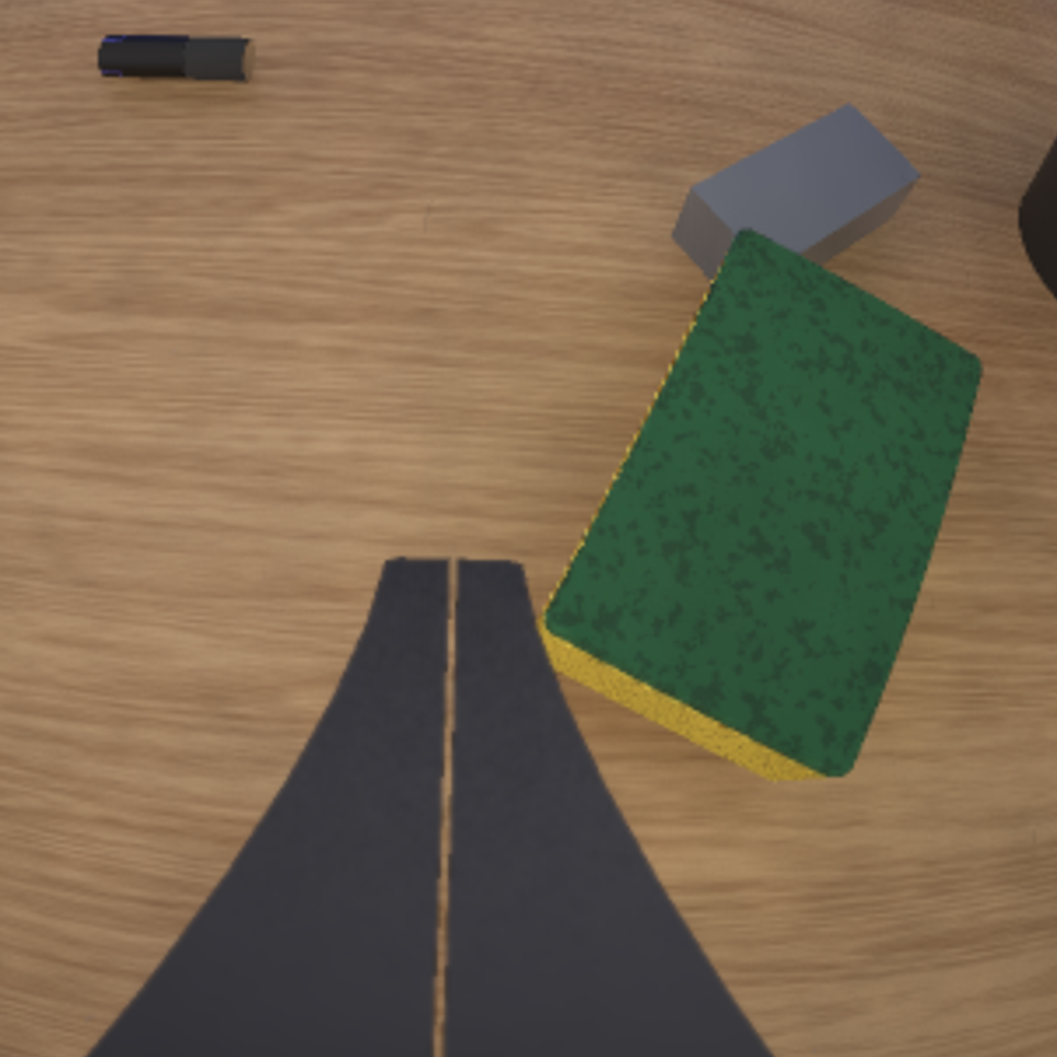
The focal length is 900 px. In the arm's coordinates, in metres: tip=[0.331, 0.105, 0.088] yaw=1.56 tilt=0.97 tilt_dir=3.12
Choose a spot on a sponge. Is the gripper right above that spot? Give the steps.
Sponge: pixel (771, 519)
Where the gripper would land if lowered straight down: (438, 683)
Error right in the picture ≈ 0.067 m
Error up in the picture ≈ 0.030 m
Picture right, in the arm's axes = (cos(yaw), sin(yaw)) = (cos(1.56), sin(1.56)) = (0.011, 1.000)
Picture up, in the arm's axes = (-sin(yaw), cos(yaw)) = (-1.000, 0.011)
Move = error right × picture right + error up × picture up = 0.067 × (0.011, 1.000) + 0.030 × (-1.000, 0.011) = (-0.029, 0.067) m
Target = tip + move = (0.331, 0.105) + (-0.029, 0.067) = (0.302, 0.172) m
Length of the move = √((-0.029)² + 0.067²) = 0.073 m
Lined up (within 0.02 m)? 0.073 ≥ 0.02, so no
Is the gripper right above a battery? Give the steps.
Battery: pixel (176, 57)
Where the gripper would land if lowered straight down: (438, 683)
Error right in the picture ≈ -0.088 m
Error up in the picture ≈ 0.180 m
Picture right, in the arm's axes = (cos(yaw), sin(yaw)) = (cos(1.56), sin(1.56)) = (0.011, 1.000)
Picture up, in the arm's axes = (-sin(yaw), cos(yaw)) = (-1.000, 0.011)
Move = error right × picture right + error up × picture up = -0.088 × (0.011, 1.000) + 0.180 × (-1.000, 0.011) = (-0.181, -0.086) m
Target = tip + move = (0.331, 0.105) + (-0.181, -0.086) = (0.150, 0.019) m
Length of the move = √((-0.181)² + (-0.086)²) = 0.200 m
Lined up (within 0.02 m)? 0.200 ≥ 0.02, so no
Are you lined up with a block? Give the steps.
Block: pixel (799, 194)
Where the gripper would land if lowered straight down: (438, 683)
Error right in the picture ≈ 0.094 m
Error up in the picture ≈ 0.127 m
Picture right, in the arm's axes = (cos(yaw), sin(yaw)) = (cos(1.56), sin(1.56)) = (0.011, 1.000)
Picture up, in the arm's axes = (-sin(yaw), cos(yaw)) = (-1.000, 0.011)
Move = error right × picture right + error up × picture up = 0.094 × (0.011, 1.000) + 0.127 × (-1.000, 0.011) = (-0.126, 0.095) m
Target = tip + move = (0.331, 0.105) + (-0.126, 0.095) = (0.205, 0.200) m
Length of the move = √((-0.126)² + 0.095²) = 0.158 m
Lined up (within 0.02 m)? 0.158 ≥ 0.02, so no
